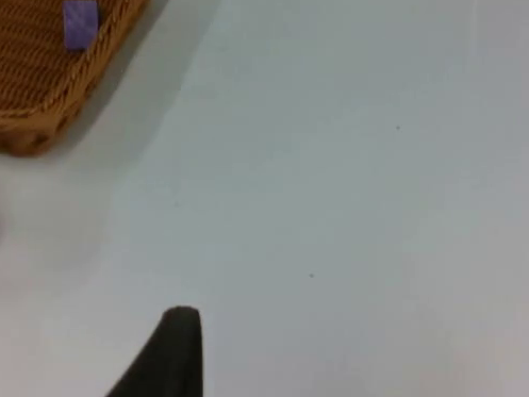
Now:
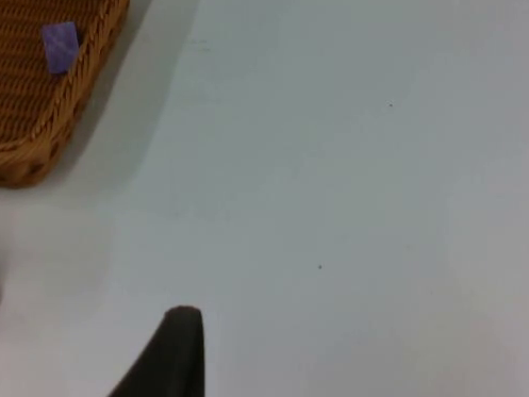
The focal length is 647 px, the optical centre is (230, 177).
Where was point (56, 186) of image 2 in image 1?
[59, 160]
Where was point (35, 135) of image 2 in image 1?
[47, 106]
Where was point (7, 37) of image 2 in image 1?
[27, 7]
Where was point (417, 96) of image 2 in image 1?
[424, 122]
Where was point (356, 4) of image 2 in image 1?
[374, 25]
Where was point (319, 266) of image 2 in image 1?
[310, 274]
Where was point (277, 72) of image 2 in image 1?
[289, 80]
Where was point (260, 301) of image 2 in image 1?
[248, 300]
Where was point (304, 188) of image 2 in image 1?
[304, 196]
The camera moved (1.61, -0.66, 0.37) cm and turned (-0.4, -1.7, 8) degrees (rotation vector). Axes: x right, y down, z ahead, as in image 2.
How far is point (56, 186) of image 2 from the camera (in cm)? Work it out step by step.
Match in image 1: (59, 160)
Lens distortion: small
With the camera's turn undone = (59, 160) rotated by (0.4, 1.7, -8) degrees = (78, 178)
Disparity in x = 78 - 56 = 22 px
Pixels from centre = 78 - 230 = -152 px
Depth = (focal length * move right - pixels from centre * move ahead) / disparity = (647 * 1.61 - (-152) * 0.37) / 22 = (1041.67 - (-56.24)) / 22 = 1097.91 / 22 = 49.9 cm
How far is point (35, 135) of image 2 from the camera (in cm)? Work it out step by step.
Match in image 1: (47, 106)
Lens distortion: small
With the camera's turn undone = (47, 106) rotated by (0.4, 1.7, -8) degrees = (59, 127)
Disparity in x = 59 - 35 = 24 px
Pixels from centre = 59 - 230 = -171 px
Depth = (focal length * move right - pixels from centre * move ahead) / disparity = (647 * 1.61 - (-171) * 0.37) / 24 = (1041.67 - (-63.27)) / 24 = 1104.94 / 24 = 46.0 cm
